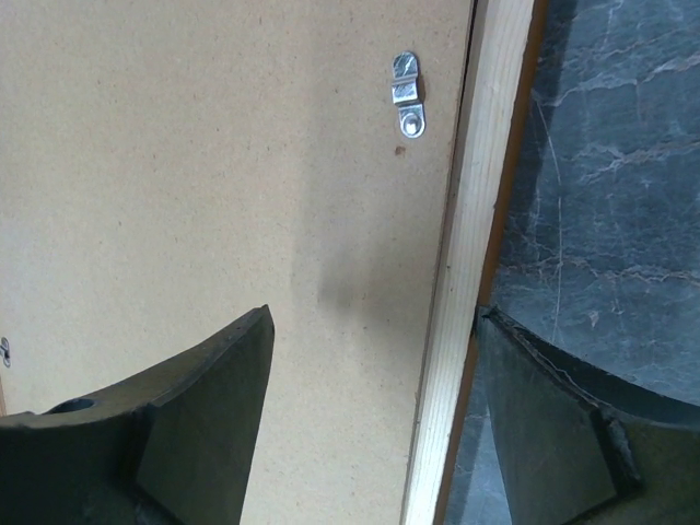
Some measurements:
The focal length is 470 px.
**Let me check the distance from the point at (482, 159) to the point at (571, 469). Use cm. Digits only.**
9.5

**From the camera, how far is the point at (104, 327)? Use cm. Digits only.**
26.2

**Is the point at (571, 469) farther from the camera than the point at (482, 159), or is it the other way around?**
point at (482, 159)

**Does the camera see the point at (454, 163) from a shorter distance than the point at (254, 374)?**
no

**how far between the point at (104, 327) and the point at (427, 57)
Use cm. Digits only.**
21.9

